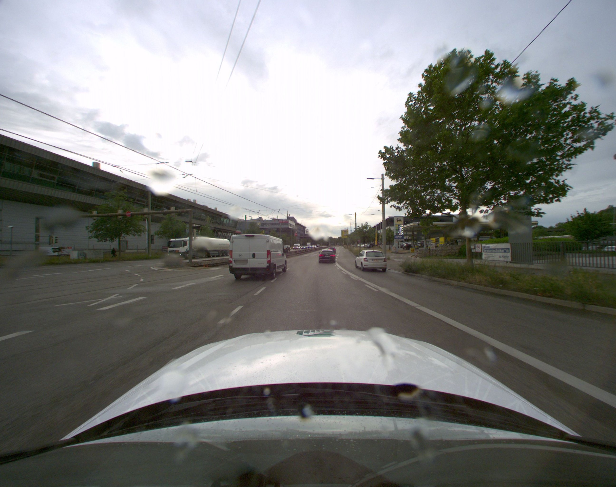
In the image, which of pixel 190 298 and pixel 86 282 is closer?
pixel 190 298

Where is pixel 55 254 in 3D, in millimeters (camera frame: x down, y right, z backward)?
(1725, -35160, -31603)

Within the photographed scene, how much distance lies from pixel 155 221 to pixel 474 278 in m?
71.5

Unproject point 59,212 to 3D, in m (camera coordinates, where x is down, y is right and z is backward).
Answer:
(-5.17, -44.28, -40.42)

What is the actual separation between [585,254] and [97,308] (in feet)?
64.6

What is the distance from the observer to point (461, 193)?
9710 mm

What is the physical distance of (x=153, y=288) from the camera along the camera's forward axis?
959 cm

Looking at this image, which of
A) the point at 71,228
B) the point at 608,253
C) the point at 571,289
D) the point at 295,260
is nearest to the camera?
the point at 571,289

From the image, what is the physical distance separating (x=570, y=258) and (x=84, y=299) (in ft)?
69.8

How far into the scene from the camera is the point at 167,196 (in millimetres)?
60327

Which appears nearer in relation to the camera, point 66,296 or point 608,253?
point 66,296

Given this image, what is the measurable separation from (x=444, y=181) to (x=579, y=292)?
6.34 m

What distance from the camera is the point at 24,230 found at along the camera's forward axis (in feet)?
116

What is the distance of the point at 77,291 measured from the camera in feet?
31.5

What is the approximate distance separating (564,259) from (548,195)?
595cm

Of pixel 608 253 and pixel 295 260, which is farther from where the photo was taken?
pixel 295 260

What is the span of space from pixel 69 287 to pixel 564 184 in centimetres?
2220

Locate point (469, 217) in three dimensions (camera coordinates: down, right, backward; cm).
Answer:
(-121, 796, -1165)

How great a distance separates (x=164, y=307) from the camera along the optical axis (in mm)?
6229

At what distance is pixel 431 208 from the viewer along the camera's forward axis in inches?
502

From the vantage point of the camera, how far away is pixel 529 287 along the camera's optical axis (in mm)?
7236

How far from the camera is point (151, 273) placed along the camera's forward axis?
16663 millimetres

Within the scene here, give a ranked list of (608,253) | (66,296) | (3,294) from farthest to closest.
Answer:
(608,253) → (3,294) → (66,296)
